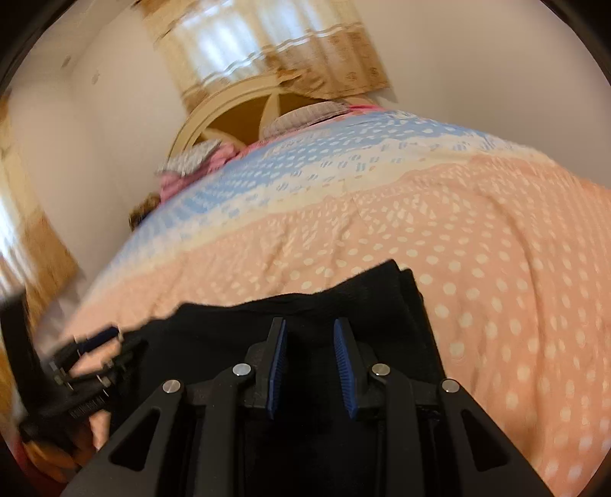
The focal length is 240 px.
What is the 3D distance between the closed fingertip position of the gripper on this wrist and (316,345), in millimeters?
14

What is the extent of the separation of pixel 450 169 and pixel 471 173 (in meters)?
0.04

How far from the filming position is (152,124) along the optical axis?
4.631 feet

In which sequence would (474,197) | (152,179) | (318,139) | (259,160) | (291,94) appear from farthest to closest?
1. (152,179)
2. (291,94)
3. (259,160)
4. (318,139)
5. (474,197)

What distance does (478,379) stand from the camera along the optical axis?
9.0cm

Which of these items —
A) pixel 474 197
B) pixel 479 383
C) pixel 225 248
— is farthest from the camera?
pixel 225 248

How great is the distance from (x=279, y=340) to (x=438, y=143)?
0.48m

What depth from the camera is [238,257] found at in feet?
0.97

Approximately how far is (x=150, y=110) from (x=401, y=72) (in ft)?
6.76

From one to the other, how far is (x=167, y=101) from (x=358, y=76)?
1.52 m

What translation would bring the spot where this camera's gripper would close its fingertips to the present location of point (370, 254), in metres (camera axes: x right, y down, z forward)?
(0.053, -0.044, 0.068)

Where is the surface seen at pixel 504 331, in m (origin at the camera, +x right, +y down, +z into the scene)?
(0.116, 0.040, 0.097)

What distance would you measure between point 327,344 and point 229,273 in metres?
0.18

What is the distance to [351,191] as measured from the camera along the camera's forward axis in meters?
0.34

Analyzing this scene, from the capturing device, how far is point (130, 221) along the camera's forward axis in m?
1.52

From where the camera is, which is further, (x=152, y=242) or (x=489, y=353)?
(x=152, y=242)

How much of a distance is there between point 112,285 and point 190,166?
922mm

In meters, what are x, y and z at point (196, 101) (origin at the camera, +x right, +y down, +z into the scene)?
(-0.867, -1.244, 1.347)

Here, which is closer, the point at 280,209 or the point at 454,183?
the point at 454,183

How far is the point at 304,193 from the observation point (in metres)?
0.40

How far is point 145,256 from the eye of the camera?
21.47 inches

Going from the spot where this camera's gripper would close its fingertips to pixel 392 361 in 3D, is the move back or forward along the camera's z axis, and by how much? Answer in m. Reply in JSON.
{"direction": "back", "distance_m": 0.027}

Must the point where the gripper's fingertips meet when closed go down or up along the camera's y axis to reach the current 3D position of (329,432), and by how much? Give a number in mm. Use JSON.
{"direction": "down", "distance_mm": 40}

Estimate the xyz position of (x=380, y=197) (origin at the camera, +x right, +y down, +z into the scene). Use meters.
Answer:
(0.094, -0.085, 0.290)

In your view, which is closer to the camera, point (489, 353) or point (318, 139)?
point (489, 353)

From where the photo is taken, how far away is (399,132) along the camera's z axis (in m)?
0.52

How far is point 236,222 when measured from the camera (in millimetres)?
429
